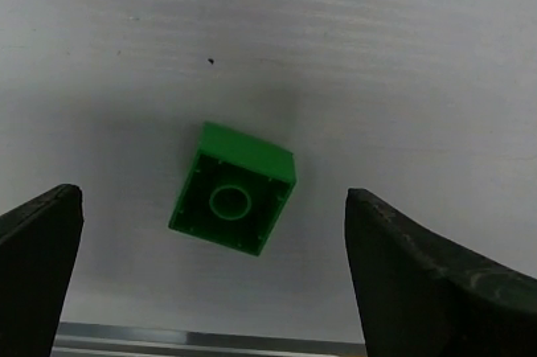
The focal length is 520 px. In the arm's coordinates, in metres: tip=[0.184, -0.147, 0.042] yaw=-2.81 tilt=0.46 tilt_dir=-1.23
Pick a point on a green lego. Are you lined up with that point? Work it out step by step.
Green lego: pixel (241, 180)
Going straight down, the gripper lands at: (212, 173)
Error right in the image ≈ 0.009 m
Error up in the image ≈ -0.002 m
Image right, in the arm's axes = (cos(yaw), sin(yaw)) = (cos(-2.81), sin(-2.81)) = (-0.946, -0.326)
Image up, in the arm's axes = (-sin(yaw), cos(yaw)) = (0.326, -0.946)
Move = error right * image right + error up * image up = 0.009 * (-0.946, -0.326) + (-0.002) * (0.326, -0.946) = (-0.009, -0.001) m
Target = tip + move = (0.184, -0.147) + (-0.009, -0.001) = (0.175, -0.148) m
Distance to move = sqrt((-0.009)^2 + (-0.001)^2) = 0.009 m
Lined up (within 0.02 m)? 0.009 < 0.02, so yes
